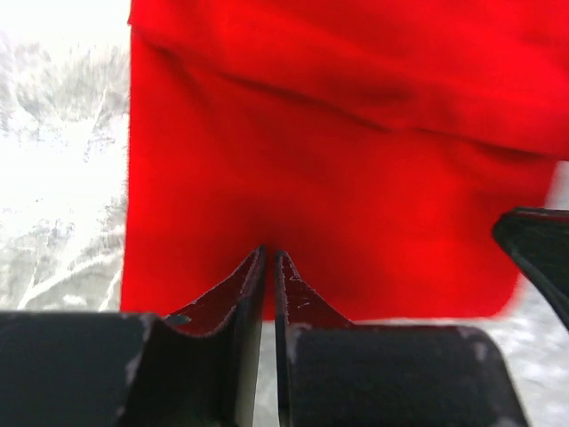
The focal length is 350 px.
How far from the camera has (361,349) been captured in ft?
0.105

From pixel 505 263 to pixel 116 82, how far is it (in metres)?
0.210

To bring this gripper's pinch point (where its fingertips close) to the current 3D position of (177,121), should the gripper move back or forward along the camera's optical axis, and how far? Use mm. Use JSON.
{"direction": "back", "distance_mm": 19}

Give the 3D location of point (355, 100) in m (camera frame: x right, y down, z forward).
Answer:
(0.029, -0.046, 0.138)

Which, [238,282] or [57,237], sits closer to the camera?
[238,282]

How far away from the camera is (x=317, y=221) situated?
0.156 m

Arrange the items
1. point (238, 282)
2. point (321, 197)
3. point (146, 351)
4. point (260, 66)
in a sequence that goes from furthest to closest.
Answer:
point (321, 197)
point (260, 66)
point (238, 282)
point (146, 351)

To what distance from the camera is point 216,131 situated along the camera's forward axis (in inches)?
5.29

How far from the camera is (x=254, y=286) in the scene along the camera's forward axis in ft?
0.340

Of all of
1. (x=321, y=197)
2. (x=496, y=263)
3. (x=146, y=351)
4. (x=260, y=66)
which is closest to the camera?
(x=146, y=351)

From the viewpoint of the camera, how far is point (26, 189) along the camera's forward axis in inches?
5.19

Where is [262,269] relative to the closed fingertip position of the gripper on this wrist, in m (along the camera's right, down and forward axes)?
(-0.001, 0.000, -0.033)

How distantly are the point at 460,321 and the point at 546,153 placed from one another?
9.9 cm

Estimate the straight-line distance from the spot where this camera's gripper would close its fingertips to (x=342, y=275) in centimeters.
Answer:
4.1

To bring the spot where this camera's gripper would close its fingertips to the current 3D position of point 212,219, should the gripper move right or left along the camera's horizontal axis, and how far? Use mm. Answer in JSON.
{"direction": "left", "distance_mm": 24}

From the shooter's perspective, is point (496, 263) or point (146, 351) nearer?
point (146, 351)

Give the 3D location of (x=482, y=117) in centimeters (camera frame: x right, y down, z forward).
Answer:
(8.6, -4.2, 15.0)

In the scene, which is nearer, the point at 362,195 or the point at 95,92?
the point at 95,92

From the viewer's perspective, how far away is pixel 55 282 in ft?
0.484

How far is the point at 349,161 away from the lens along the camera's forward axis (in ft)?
0.498

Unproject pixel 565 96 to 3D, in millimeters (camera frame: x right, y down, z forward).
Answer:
(130, -55, 158)

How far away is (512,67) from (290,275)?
0.135 m

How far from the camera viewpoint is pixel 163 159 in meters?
0.133

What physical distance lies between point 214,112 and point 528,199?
16.5cm

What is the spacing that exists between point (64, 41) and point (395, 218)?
0.150 metres

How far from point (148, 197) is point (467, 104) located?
137 mm

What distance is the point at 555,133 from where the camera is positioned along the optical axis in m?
0.159
